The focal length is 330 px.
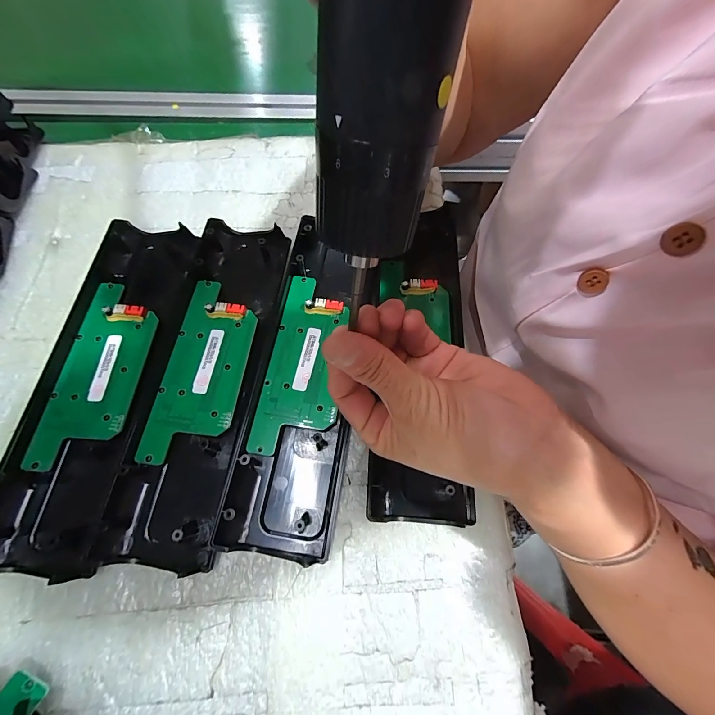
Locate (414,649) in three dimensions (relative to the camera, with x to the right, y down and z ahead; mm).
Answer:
(33, 167, 187)

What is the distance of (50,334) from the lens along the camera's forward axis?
25.0cm

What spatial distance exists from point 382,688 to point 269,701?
61mm

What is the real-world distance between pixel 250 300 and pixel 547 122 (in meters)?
0.216

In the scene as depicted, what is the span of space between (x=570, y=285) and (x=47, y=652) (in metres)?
0.336

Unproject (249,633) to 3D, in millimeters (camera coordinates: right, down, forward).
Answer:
(-62, 158, 188)

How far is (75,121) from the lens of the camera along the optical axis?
13.83 inches

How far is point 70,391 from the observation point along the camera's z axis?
0.737ft

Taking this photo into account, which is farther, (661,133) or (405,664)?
(405,664)

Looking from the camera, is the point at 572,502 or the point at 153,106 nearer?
the point at 572,502

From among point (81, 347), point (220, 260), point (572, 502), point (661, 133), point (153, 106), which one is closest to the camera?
point (661, 133)

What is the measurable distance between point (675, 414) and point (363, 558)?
0.175 metres

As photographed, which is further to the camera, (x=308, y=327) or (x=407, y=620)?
(x=308, y=327)

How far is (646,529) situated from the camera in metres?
0.150

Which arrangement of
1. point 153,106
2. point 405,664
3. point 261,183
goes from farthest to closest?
point 153,106 → point 261,183 → point 405,664

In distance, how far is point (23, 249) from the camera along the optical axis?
0.277m

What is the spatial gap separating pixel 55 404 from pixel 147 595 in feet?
0.452

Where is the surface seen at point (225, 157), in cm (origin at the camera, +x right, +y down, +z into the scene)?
(-13.0, -19.7, 32.2)

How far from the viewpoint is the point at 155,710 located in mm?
174

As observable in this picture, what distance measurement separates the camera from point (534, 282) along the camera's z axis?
0.163 meters

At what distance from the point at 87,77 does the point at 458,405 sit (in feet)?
5.155

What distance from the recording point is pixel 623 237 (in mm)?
126

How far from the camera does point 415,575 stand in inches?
7.88
